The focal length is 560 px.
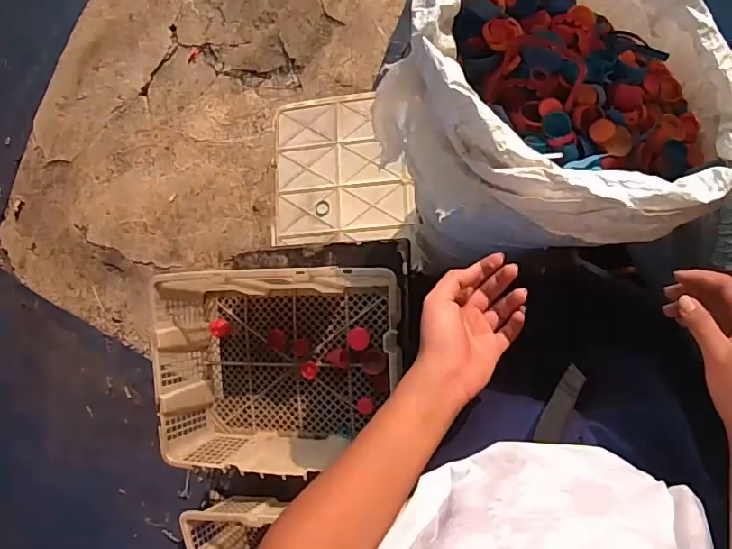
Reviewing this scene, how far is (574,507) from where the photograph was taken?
0.322 metres

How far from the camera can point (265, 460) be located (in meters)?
0.968

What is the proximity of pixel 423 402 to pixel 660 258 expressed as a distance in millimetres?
587

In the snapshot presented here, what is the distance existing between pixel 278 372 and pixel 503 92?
0.719 metres

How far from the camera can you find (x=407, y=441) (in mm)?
460

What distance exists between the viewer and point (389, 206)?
3.838ft

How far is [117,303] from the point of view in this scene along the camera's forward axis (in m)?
1.763

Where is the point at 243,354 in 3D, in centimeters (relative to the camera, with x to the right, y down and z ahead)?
(-25.6, 16.1, 111.7)

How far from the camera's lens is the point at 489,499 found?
0.343 m

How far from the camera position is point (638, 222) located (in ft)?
1.663

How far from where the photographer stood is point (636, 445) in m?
0.487

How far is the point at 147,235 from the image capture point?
1.691 m

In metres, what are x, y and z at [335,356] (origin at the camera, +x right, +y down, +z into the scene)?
(-0.060, 0.155, 1.048)

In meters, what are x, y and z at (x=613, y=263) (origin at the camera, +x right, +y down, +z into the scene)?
(0.460, -0.023, 0.961)

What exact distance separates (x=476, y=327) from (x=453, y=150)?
0.182 m

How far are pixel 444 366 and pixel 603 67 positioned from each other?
0.417 m

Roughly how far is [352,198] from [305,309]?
0.271 metres
